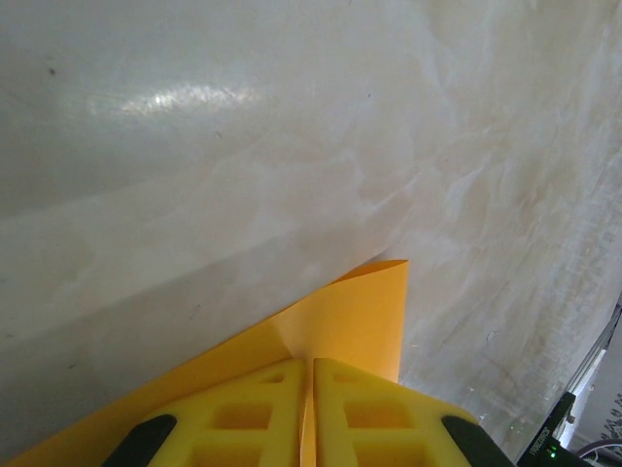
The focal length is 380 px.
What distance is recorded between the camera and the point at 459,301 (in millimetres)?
146

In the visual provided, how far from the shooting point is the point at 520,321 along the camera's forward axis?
216 mm

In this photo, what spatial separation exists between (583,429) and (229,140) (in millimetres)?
868

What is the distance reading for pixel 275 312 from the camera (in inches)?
3.20

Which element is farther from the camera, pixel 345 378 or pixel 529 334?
pixel 529 334

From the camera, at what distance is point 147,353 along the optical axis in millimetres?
64

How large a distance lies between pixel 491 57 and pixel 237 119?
3.32 inches

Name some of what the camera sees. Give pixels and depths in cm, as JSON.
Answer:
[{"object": "paper", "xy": [335, 321], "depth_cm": 9.4}]

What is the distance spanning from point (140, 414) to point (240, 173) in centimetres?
4.5

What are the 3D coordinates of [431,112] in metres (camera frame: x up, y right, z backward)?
(0.031, 0.032, -0.096)

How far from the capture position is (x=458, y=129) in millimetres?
107

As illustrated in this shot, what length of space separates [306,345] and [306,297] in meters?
0.01

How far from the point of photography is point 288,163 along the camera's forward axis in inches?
2.80

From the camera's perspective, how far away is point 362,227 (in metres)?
0.09

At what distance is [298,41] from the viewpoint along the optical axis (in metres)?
0.06

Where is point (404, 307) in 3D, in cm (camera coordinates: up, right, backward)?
(-2.2, 3.1, -11.9)

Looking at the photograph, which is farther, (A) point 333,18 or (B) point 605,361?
(B) point 605,361

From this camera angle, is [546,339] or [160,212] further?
[546,339]
